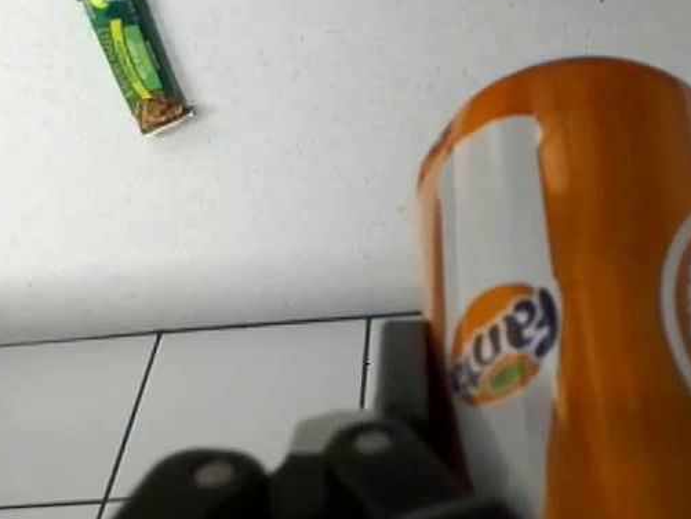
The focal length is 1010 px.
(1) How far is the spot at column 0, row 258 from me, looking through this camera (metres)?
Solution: 0.942 m.
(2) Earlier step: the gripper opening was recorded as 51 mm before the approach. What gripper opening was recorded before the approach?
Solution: The recorded gripper opening was 51 mm.
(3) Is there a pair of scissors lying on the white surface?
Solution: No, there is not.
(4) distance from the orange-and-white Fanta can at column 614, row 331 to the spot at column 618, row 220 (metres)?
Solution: 0.019 m.
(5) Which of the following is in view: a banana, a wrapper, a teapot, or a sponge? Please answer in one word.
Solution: Wrapper
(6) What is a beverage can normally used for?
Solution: Holding a drink
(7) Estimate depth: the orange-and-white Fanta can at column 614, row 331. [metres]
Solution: 0.136 m.
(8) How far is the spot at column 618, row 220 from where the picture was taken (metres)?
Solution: 0.147 m.
